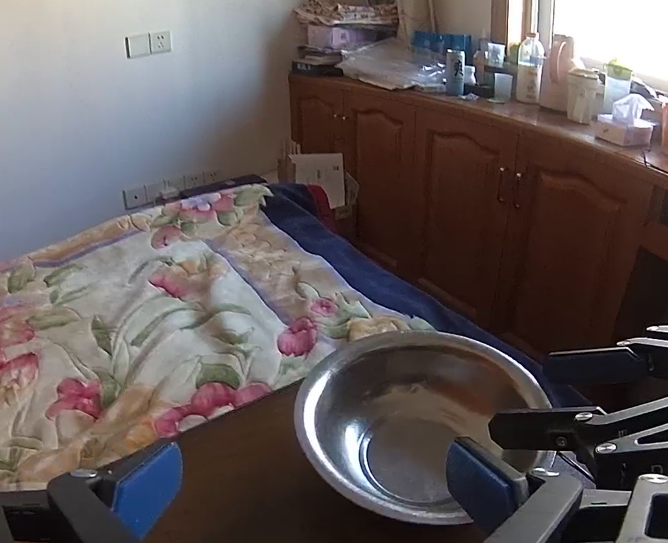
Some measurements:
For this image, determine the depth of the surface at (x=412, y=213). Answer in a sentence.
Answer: The surface at (x=412, y=213) appears at a camera distance of 164.4 cm.
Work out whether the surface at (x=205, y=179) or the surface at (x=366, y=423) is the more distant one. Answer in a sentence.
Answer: Seen from the camera, of the surface at (x=205, y=179) and the surface at (x=366, y=423) the further one is the surface at (x=205, y=179).
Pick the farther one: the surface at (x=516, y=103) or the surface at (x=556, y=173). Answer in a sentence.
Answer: Of the pair the surface at (x=516, y=103) and the surface at (x=556, y=173), the one farther out is the surface at (x=516, y=103).
